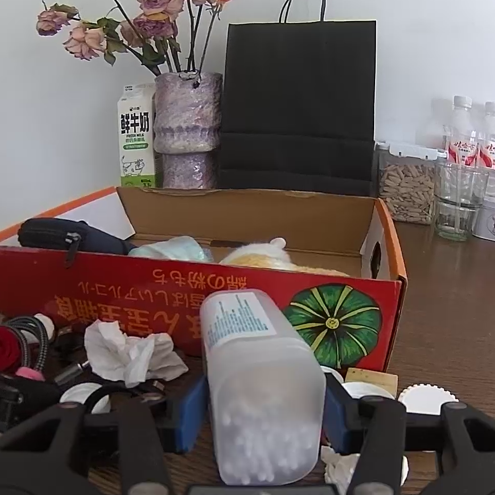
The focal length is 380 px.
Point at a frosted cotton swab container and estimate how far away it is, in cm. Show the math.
Location: (262, 382)
Edge pixels: (209, 393), (325, 380)
Size in pixels = sqrt((325 - 209)^2 + (393 - 380)^2) = 117 px
Actual size ≈ 3.5 cm
Distance = focal length * actual size / size in pixels = 380 * 3.5 / 117 = 11.4 cm
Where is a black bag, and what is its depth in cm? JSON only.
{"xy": [298, 109], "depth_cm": 55.7}
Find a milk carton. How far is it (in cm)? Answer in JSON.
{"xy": [135, 142], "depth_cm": 66.6}
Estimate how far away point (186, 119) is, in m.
0.601
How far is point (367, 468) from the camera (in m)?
0.064
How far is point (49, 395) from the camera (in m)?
0.172
